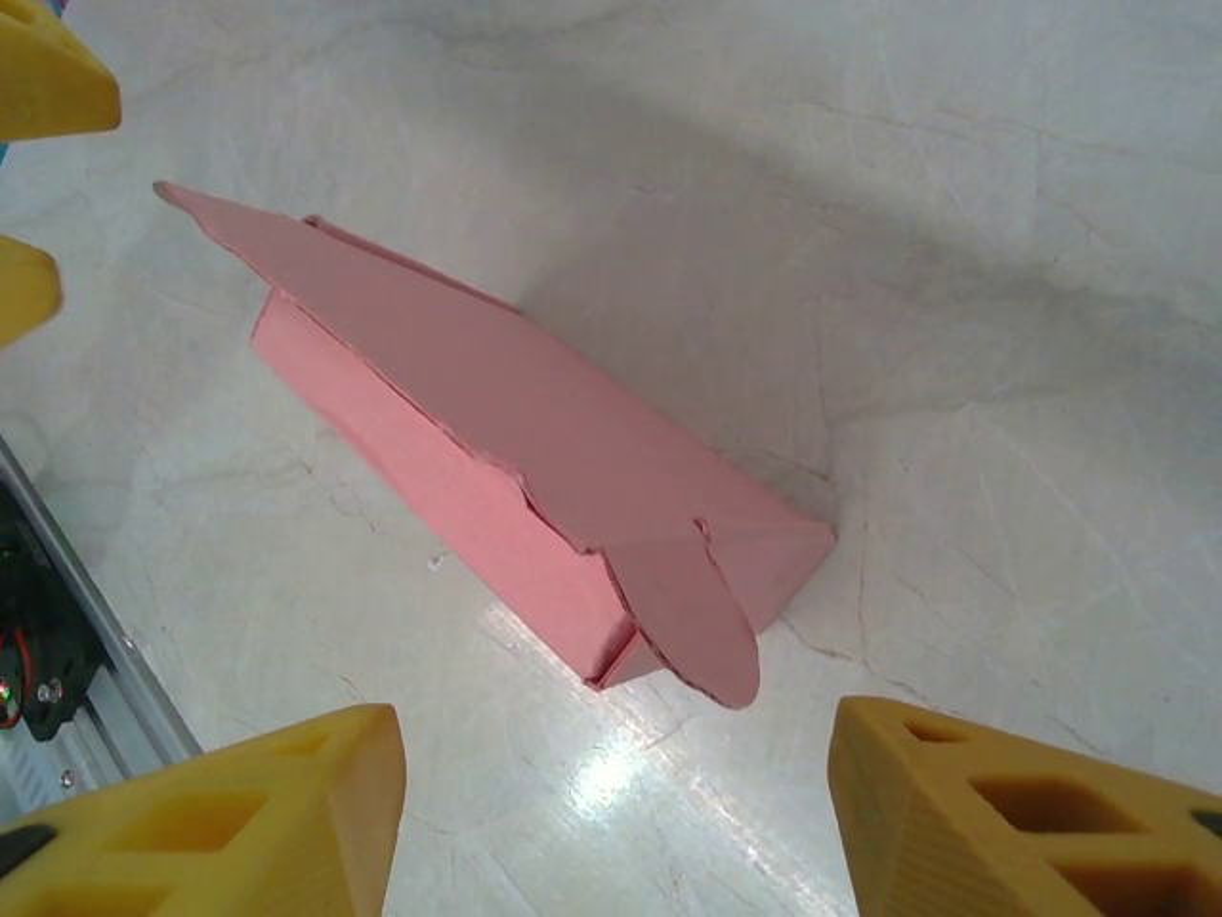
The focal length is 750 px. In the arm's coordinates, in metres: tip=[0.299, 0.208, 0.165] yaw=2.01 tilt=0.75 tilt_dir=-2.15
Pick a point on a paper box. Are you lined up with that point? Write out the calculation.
Paper box: at (638, 553)
Going straight down, the gripper lands at: (836, 647)
Gap right in the image ≈ -0.008 m
Gap up in the image ≈ 0.025 m
Image right, in the arm's axes = (cos(yaw), sin(yaw)) = (cos(2.01), sin(2.01)) = (-0.425, 0.905)
Image up, in the arm's axes = (-sin(yaw), cos(yaw)) = (-0.905, -0.425)
Move = gap right · image right + gap up · image up = -0.008 · (-0.425, 0.905) + 0.025 · (-0.905, -0.425) = (-0.019, -0.018) m
Target = tip + move = (0.299, 0.208) + (-0.019, -0.018) = (0.280, 0.190) m
Length of the move = √((-0.019)² + (-0.018)²) = 0.026 m
Lined up (within 0.02 m)? 0.026 ≥ 0.02, so no
